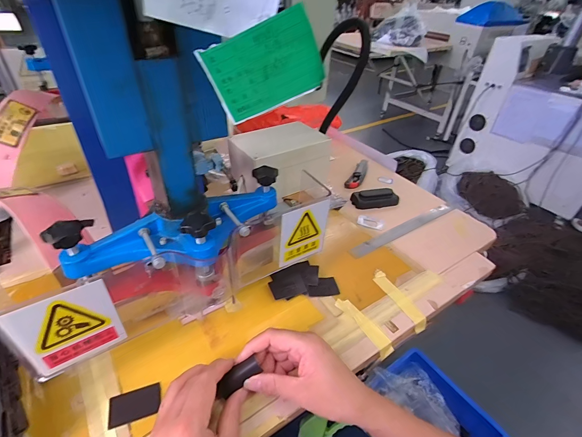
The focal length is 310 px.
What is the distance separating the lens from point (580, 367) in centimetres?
129.1

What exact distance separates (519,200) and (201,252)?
83.93 inches

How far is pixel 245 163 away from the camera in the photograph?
0.512 metres

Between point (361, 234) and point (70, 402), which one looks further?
point (361, 234)

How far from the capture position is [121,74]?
25.8cm

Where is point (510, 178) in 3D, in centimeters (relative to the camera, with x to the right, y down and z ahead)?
(140.8, -25.4, 198.2)

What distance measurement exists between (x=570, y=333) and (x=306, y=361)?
1612 millimetres

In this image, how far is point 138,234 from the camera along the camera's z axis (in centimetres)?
35.8

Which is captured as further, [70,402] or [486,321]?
[486,321]

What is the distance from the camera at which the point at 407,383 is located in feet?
3.213

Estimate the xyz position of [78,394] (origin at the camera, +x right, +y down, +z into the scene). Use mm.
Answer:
(-251, 208, 365)

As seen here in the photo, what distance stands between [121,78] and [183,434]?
12.40 inches

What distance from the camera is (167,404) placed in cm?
32.1

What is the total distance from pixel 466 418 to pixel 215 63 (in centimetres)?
122.6

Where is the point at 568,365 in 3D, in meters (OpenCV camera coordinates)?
(1.172, 0.620, 1.304)

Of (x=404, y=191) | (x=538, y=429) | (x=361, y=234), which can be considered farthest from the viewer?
(x=538, y=429)

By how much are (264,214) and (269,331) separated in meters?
0.178

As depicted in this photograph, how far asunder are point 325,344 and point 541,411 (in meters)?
1.578

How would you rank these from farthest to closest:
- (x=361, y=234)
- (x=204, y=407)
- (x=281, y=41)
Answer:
(x=361, y=234), (x=204, y=407), (x=281, y=41)

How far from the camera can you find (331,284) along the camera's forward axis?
51.5 centimetres

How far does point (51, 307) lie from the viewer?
28.2cm

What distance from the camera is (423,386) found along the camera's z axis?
102.4 cm

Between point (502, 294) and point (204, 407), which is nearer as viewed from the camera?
point (204, 407)
